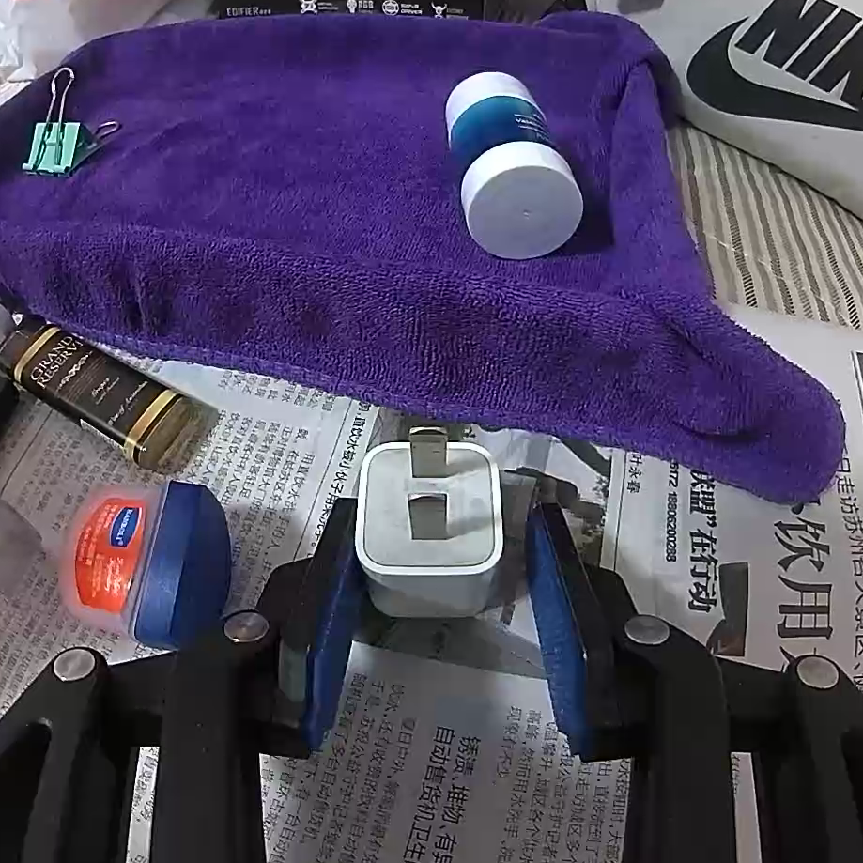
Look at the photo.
Q1. Would a person carrying the white charger plug located at x=431, y=552 over to the Vaseline jar located at x=145, y=566 have to move it toward the right or the left side of the photo?
A1. Left.

Q2. Please say whether the white charger plug located at x=431, y=552 is too wide for gripper fingers that open to 4 centimeters. Reply YES or NO.
A2. NO.

